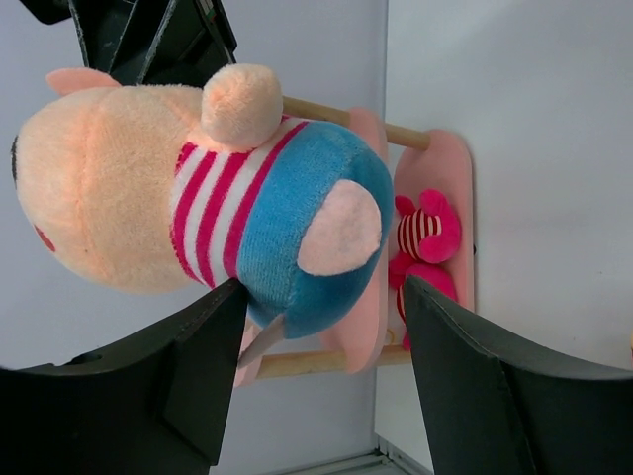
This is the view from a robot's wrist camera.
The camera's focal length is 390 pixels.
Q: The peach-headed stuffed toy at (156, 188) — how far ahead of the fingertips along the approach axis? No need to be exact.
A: The peach-headed stuffed toy at (156, 188) is 2 cm ahead.
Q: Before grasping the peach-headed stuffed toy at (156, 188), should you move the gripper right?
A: No
